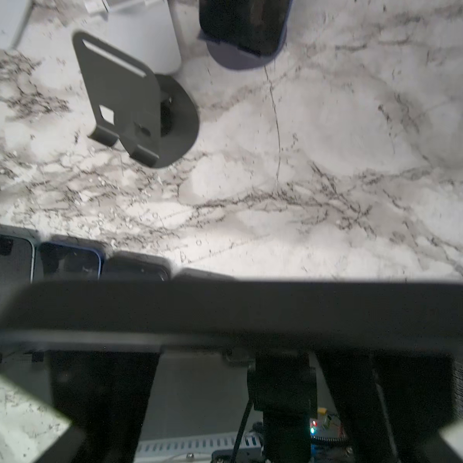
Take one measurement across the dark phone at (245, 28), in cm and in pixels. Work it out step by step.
Physical size ≈ 6.9 cm
Edge pixels: (201, 28), (284, 28)
Size in the image = 284 − 201 = 83 px
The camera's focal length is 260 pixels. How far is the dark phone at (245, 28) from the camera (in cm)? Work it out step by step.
Distance from the camera = focal length × physical size ÷ size in the image = 260 × 6.9 ÷ 83 = 21.6 cm
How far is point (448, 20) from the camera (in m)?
0.25
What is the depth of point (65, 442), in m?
0.06
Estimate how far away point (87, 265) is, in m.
0.27
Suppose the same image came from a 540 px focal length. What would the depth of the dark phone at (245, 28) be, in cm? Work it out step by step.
Distance from the camera = focal length × physical size ÷ size in the image = 540 × 6.9 ÷ 83 = 44.9 cm
